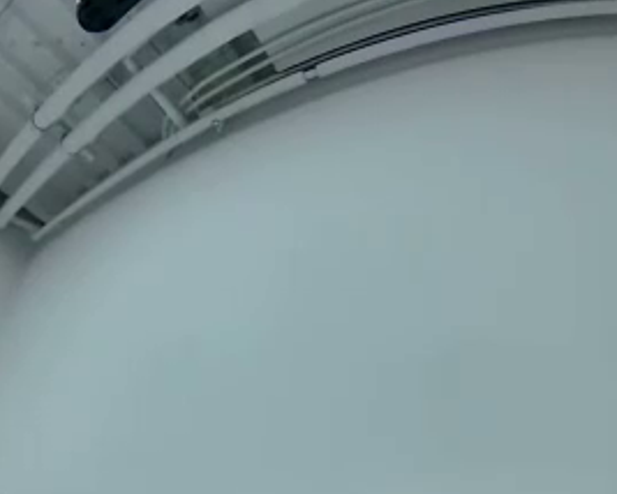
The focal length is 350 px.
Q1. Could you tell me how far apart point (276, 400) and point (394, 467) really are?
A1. 23.8 centimeters

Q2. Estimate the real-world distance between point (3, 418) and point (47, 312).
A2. 48.4 centimeters

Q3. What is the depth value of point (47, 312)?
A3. 129.9 centimeters

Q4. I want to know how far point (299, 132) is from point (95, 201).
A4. 128.6 centimeters

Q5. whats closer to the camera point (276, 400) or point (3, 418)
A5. point (276, 400)

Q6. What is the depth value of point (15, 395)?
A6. 105.3 centimeters

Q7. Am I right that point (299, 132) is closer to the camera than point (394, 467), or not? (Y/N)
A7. N

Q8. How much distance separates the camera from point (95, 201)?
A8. 179.3 centimeters

